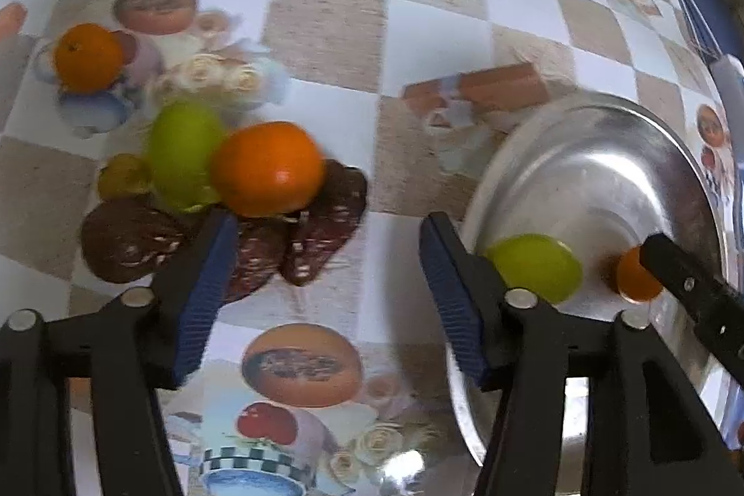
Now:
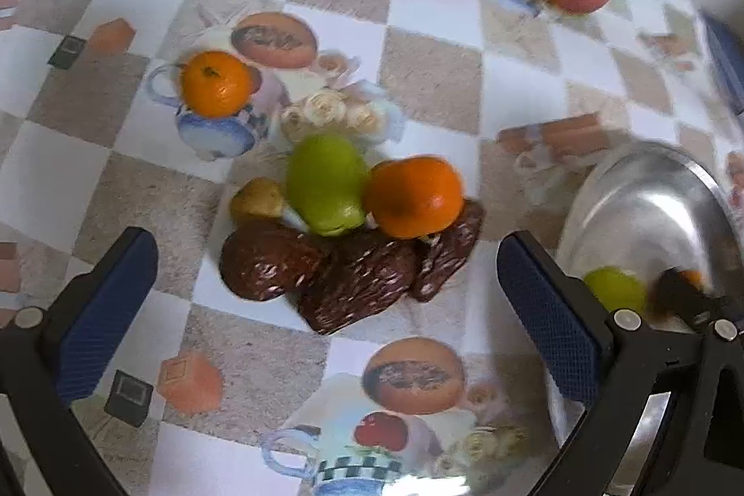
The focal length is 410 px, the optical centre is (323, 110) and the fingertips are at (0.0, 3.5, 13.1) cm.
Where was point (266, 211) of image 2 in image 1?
[129, 188]
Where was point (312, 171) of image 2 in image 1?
[162, 143]
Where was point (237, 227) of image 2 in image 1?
[99, 205]
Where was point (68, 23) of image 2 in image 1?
out of view
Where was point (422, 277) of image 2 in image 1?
[292, 258]
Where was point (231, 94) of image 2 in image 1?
[96, 67]
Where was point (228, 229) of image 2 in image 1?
[93, 208]
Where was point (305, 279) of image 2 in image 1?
[164, 260]
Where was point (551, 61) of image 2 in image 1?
[475, 5]
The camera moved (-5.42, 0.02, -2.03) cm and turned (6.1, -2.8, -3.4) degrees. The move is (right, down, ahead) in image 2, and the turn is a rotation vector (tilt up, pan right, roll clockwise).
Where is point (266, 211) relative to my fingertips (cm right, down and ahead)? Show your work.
In image 1: (129, 188)
Lens distortion: too large to triangulate
Depth ≈ 18.1 cm
Right of the camera ≈ -2.6 cm
Down from the camera ≈ 4.6 cm
From the fingertips = (right, down, depth) - fingertips = (-2.6, 4.6, 18.1) - (0.0, 3.5, 13.1) = (-2.6, 1.1, 5.0) cm
Between the fingers? no
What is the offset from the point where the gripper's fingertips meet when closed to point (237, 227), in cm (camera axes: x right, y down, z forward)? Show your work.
In image 1: (99, 205)
Lens distortion: too large to triangulate
Depth ≈ 18.3 cm
Right of the camera ≈ -4.0 cm
Down from the camera ≈ 5.4 cm
From the fingertips = (right, down, depth) - fingertips = (-4.0, 5.4, 18.3) - (0.0, 3.5, 13.1) = (-4.0, 1.9, 5.2) cm
Between the fingers? no
